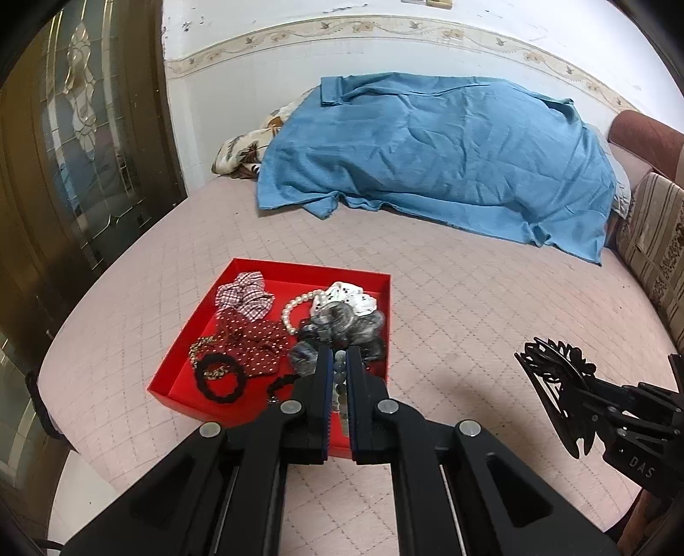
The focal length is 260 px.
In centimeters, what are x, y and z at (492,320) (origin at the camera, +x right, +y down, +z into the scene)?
(22.2, 4.9, 33.4)

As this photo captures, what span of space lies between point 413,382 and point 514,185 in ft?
1.709

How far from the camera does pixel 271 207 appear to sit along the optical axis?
1.761 feet

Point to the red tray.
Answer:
(387, 325)

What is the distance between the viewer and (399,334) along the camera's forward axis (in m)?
0.321

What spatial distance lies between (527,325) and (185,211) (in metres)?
0.809

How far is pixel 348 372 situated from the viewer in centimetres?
10.0

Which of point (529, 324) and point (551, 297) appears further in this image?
point (551, 297)

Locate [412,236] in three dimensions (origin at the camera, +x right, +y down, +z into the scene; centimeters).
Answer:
(14.4, -10.0, 50.0)

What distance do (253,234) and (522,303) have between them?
0.515 m

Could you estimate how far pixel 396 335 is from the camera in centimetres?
32.0

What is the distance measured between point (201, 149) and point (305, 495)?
1.294 m

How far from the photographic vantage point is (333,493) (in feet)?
0.581

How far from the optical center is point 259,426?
6.9cm

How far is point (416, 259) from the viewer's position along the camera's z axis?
0.442 metres

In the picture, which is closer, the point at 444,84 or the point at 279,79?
the point at 444,84

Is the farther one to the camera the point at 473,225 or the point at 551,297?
the point at 473,225

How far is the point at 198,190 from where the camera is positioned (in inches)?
28.02
